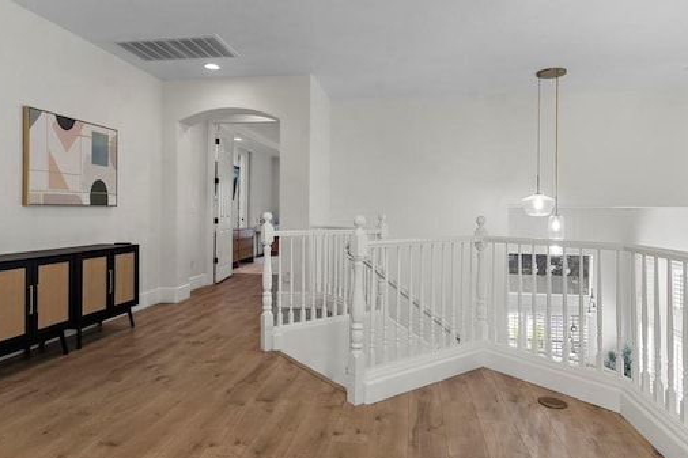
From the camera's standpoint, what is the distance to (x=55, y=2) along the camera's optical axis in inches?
135

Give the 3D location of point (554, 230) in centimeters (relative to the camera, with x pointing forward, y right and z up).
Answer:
(494, 239, -1)

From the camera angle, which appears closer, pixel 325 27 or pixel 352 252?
pixel 352 252

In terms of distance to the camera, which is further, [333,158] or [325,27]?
[333,158]

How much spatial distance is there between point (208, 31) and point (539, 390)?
3932 millimetres

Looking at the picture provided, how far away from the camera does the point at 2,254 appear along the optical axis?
11.1ft

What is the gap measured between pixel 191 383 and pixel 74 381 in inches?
31.6

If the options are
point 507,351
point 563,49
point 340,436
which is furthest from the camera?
point 563,49

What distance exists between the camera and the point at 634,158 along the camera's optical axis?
18.6ft

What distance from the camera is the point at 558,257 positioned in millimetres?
7136

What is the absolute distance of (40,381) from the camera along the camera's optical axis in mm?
3054

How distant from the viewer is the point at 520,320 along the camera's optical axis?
3231mm

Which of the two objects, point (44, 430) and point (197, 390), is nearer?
point (44, 430)

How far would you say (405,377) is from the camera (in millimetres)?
2963

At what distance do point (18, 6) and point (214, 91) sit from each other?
2053mm

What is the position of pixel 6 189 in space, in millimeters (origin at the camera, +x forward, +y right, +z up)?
(3477, -2638, 313)

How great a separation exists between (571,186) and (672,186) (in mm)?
1213

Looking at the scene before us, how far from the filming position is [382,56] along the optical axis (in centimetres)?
449

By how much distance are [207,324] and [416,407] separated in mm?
2575

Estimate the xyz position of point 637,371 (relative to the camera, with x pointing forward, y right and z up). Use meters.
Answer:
(2.58, 1.73, -0.84)

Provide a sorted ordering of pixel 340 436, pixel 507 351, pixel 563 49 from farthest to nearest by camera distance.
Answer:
1. pixel 563 49
2. pixel 507 351
3. pixel 340 436

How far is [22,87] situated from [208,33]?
5.11 feet

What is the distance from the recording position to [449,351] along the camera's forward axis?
3.27 meters
